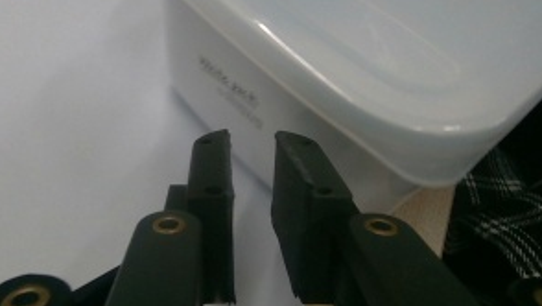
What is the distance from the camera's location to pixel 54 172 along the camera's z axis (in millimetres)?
134

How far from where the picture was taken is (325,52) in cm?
8.7

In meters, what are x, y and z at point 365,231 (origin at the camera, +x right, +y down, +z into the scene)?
(0.017, 0.015, 0.076)

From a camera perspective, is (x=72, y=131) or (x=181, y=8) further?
(x=72, y=131)

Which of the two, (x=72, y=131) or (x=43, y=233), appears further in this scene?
(x=72, y=131)

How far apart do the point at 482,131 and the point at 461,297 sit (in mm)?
46

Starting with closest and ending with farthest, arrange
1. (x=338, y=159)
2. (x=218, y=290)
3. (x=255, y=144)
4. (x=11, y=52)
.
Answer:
(x=218, y=290), (x=338, y=159), (x=255, y=144), (x=11, y=52)

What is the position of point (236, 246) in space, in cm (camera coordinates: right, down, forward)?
(-1.2, 3.1, 13.3)

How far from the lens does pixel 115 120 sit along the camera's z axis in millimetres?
152

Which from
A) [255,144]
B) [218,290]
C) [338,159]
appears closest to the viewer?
[218,290]

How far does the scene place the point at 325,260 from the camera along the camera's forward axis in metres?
0.085

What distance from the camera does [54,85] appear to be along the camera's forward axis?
6.11 inches

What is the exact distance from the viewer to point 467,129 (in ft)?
0.307

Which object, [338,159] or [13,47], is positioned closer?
[338,159]

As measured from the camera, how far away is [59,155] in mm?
138

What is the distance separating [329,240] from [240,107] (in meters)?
0.056

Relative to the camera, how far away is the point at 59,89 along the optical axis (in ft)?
0.507

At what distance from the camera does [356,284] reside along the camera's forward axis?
0.241 feet

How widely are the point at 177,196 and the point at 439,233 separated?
115 millimetres

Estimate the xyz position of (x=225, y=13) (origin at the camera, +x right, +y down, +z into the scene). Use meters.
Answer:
(-0.010, -0.031, 0.091)

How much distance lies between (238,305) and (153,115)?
80 millimetres

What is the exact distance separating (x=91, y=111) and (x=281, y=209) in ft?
0.312

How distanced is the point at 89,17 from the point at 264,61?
0.130m
